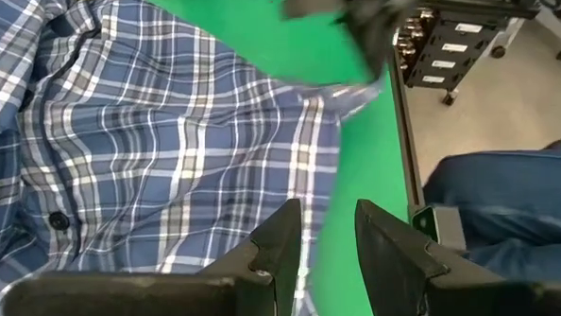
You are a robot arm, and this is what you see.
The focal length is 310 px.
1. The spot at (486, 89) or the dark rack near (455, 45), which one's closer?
The dark rack near (455, 45).
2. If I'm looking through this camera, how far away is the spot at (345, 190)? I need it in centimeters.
34.6 cm.
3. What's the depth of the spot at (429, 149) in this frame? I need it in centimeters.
134.4 cm.
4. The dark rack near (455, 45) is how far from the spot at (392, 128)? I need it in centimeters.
31.9 cm.
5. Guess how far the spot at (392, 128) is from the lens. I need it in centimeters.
39.3 cm.
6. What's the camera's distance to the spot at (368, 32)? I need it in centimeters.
29.7 cm.
